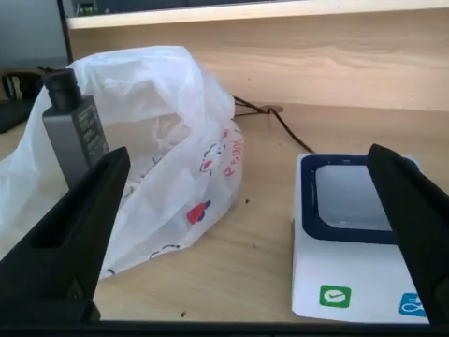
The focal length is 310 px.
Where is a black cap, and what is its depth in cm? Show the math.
Location: (63, 88)
Endpoints: (56, 70), (71, 110)
Apparent size = √((71 − 56)² + (110 − 70)²) = 43 px
Real size ≈ 4.4 cm
Depth = focal length × real size ÷ apparent size = 310 × 4.4 ÷ 43 = 31.7 cm
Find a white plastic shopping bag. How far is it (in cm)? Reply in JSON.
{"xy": [201, 178], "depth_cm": 29.8}
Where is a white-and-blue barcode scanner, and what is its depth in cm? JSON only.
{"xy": [355, 233], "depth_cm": 19.5}
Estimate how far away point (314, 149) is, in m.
0.427
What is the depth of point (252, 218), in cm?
31.0
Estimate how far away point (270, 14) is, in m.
0.437
